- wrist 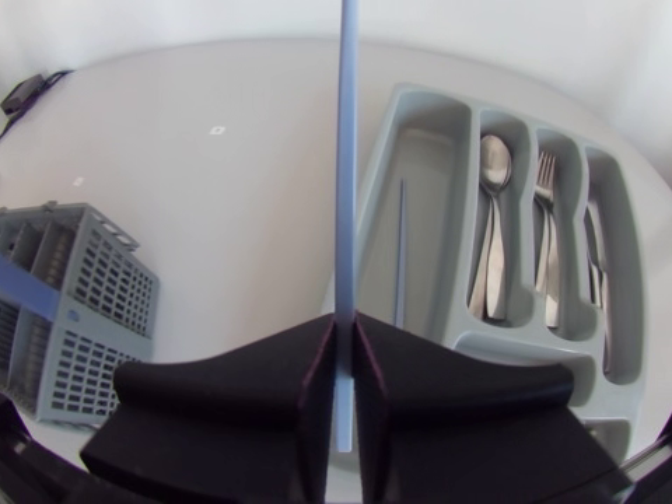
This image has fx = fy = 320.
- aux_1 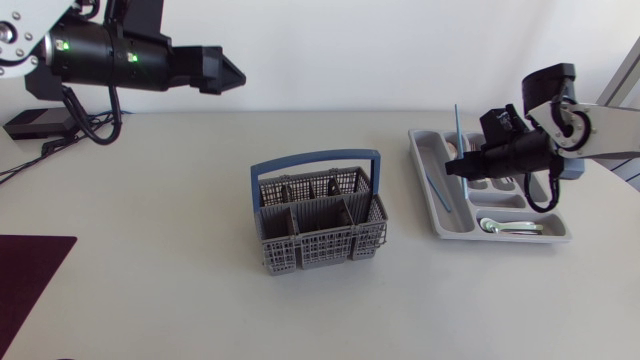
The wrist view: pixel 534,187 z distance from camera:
259 millimetres
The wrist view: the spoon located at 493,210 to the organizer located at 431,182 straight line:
68 millimetres
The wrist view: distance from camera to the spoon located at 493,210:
281 millimetres
